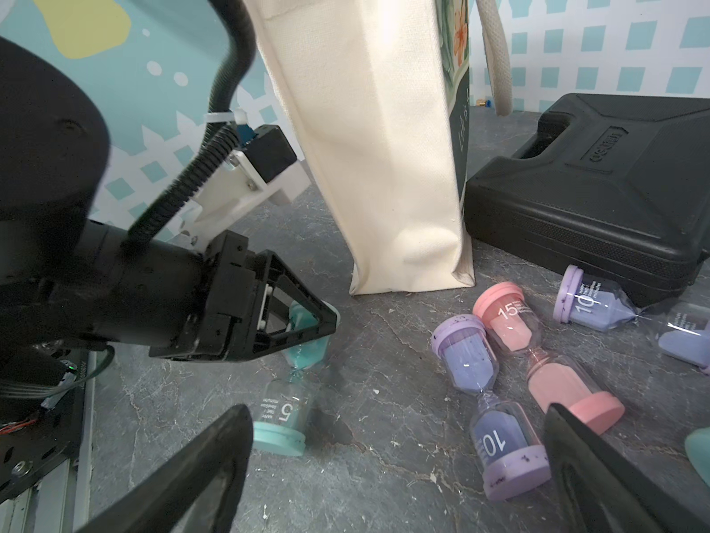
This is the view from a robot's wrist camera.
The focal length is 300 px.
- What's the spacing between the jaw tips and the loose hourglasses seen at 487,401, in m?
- 0.116m.
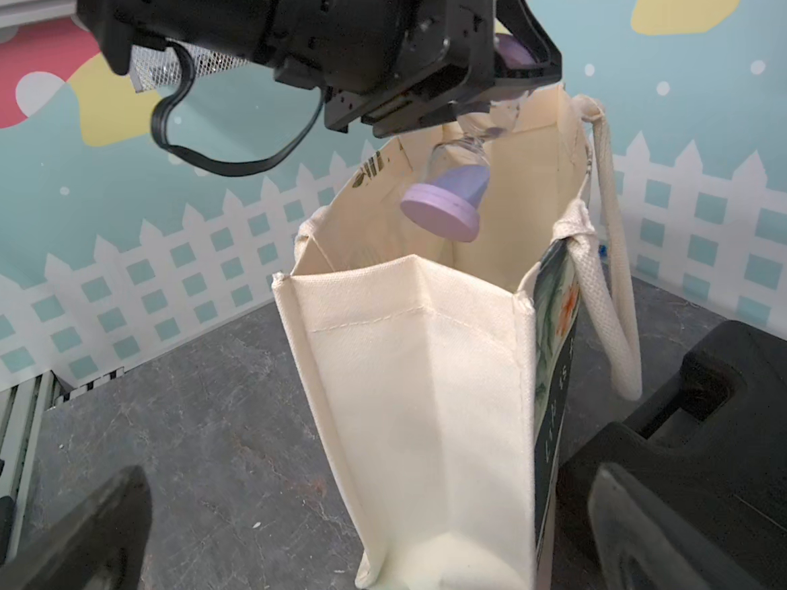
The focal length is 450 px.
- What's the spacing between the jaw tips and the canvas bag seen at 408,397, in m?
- 0.150m.
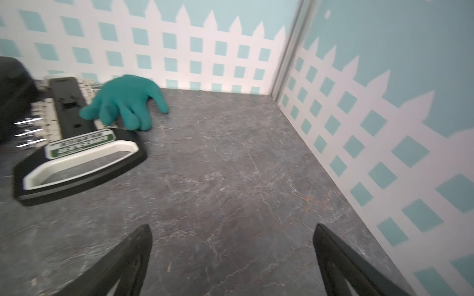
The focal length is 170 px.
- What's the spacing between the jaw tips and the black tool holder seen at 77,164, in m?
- 0.230m.
